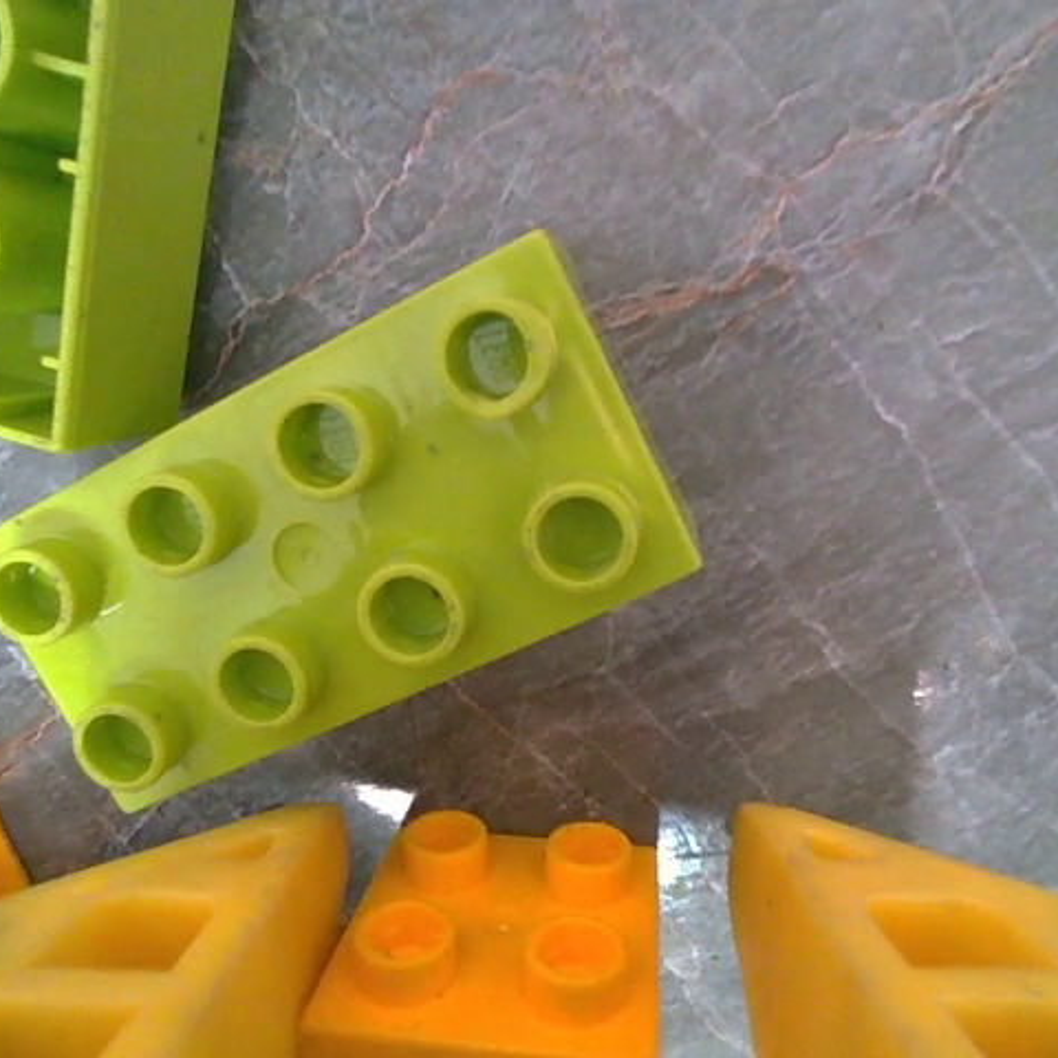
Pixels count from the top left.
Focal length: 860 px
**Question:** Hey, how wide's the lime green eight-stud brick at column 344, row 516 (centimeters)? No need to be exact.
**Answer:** 3

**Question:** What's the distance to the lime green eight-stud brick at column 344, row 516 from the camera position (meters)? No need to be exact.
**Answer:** 0.08

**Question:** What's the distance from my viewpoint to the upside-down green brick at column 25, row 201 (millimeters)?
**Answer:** 75

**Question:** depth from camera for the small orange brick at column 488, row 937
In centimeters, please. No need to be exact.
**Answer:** 8

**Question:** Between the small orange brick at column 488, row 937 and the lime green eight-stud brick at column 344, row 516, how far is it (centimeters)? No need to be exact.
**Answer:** 4

